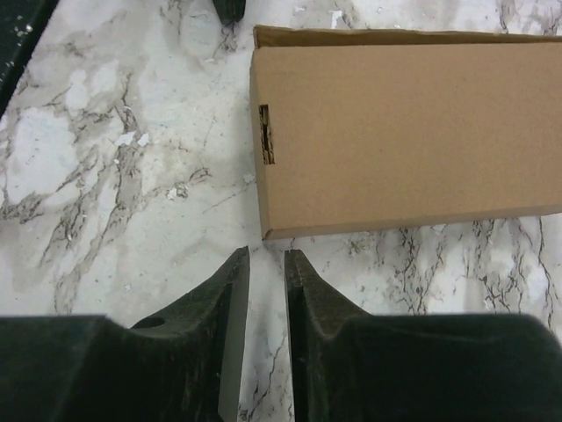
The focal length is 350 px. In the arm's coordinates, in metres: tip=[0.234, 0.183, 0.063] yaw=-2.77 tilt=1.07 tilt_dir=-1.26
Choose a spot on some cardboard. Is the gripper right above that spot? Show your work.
Cardboard: pixel (387, 129)
Where the gripper would land: (260, 261)
Gap right in the picture: about 0.059 m
Gap up in the picture: about 0.061 m
Picture right, in the arm's axes = (cos(yaw), sin(yaw)) = (cos(-2.77), sin(-2.77)) = (-0.932, -0.363)
Picture up, in the arm's axes = (-sin(yaw), cos(yaw)) = (0.363, -0.932)
Move = gap right * picture right + gap up * picture up = 0.059 * (-0.932, -0.363) + 0.061 * (0.363, -0.932) = (-0.033, -0.078) m
New position = tip + move = (0.234, 0.183) + (-0.033, -0.078) = (0.201, 0.105) m
Distance to move = sqrt((-0.033)^2 + (-0.078)^2) = 0.085 m
Lined up (within 0.02 m)? 0.085 >= 0.02, so no
